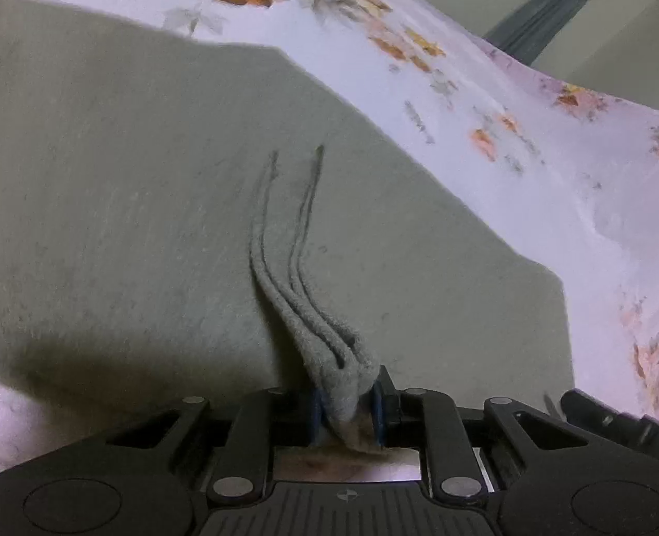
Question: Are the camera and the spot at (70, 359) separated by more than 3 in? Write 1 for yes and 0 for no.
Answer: 1

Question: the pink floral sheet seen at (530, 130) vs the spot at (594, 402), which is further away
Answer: the pink floral sheet seen at (530, 130)

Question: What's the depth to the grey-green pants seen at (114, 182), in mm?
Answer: roughly 146 mm

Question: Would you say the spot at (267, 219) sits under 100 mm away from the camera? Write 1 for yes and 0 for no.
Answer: 0

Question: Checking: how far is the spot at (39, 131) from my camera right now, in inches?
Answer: roughly 5.3 in

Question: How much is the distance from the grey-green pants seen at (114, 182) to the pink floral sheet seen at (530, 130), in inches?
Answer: roughly 28.7 in

